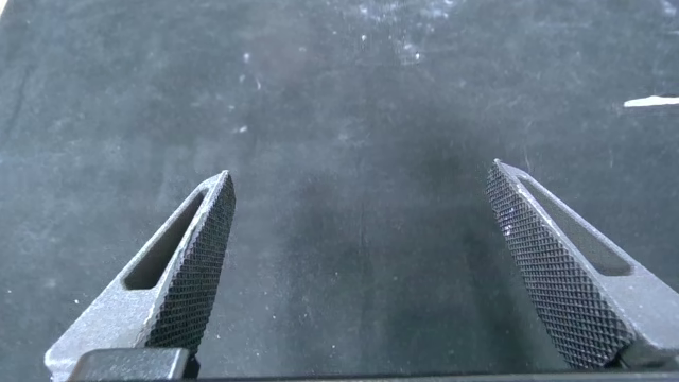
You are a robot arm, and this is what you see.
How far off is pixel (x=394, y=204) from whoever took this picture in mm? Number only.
202
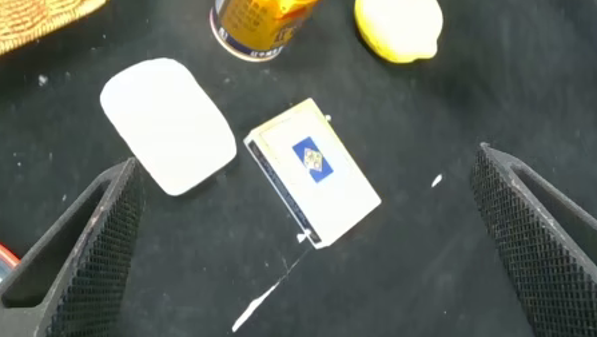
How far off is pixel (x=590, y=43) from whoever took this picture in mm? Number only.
594
